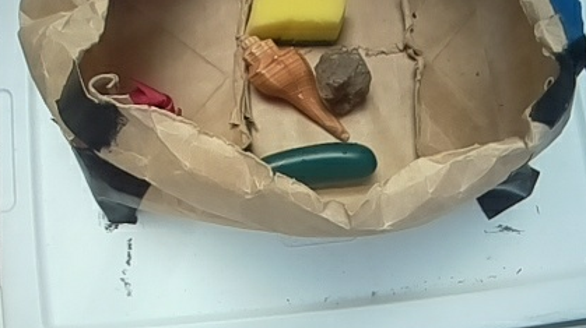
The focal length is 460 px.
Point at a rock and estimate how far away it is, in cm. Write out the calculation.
Position in the image: (341, 70)
Opposite edges: (328, 50), (356, 105)
Size in the image = sqrt((356 - 328)**2 + (105 - 50)**2) = 62 px
Actual size ~ 3.6 cm
Depth = focal length * actual size / size in the image = 460 * 3.6 / 62 = 26.7 cm
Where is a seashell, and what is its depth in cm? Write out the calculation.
Position in the image: (280, 73)
Opposite edges: (287, 101), (309, 65)
Size in the image = sqrt((309 - 287)**2 + (101 - 65)**2) = 42 px
Actual size ~ 2.4 cm
Depth = focal length * actual size / size in the image = 460 * 2.4 / 42 = 26.3 cm
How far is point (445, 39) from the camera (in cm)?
29.3
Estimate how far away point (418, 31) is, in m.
0.292
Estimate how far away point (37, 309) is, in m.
0.287
